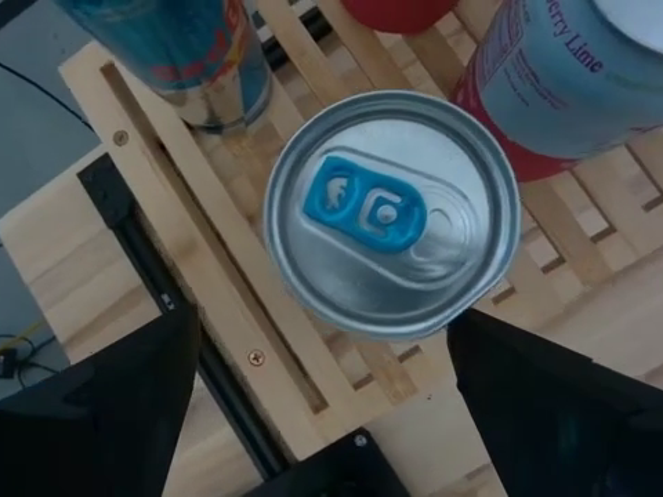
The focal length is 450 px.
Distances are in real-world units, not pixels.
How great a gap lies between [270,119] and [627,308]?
33.4 centimetres

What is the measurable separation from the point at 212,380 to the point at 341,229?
0.313 metres

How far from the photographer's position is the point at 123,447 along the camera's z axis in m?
0.064

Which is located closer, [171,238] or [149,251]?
[171,238]

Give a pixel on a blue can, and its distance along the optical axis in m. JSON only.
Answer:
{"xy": [181, 55], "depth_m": 0.145}

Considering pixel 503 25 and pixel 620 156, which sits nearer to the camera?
pixel 503 25

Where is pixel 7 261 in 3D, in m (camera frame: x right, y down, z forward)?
(-0.994, 0.040, 1.284)

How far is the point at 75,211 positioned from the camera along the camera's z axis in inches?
15.89

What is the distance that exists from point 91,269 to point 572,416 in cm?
42.5

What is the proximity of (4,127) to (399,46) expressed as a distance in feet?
4.994

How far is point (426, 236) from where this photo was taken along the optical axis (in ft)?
0.350

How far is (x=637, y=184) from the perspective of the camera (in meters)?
0.227

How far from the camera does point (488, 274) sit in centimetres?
10.4

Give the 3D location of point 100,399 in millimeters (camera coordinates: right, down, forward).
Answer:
(-32, 21, 58)

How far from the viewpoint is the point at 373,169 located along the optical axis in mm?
110

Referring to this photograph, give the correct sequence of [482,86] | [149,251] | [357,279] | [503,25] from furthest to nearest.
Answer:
1. [149,251]
2. [482,86]
3. [503,25]
4. [357,279]

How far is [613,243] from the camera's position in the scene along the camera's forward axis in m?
0.224

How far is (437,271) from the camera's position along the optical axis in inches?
4.17
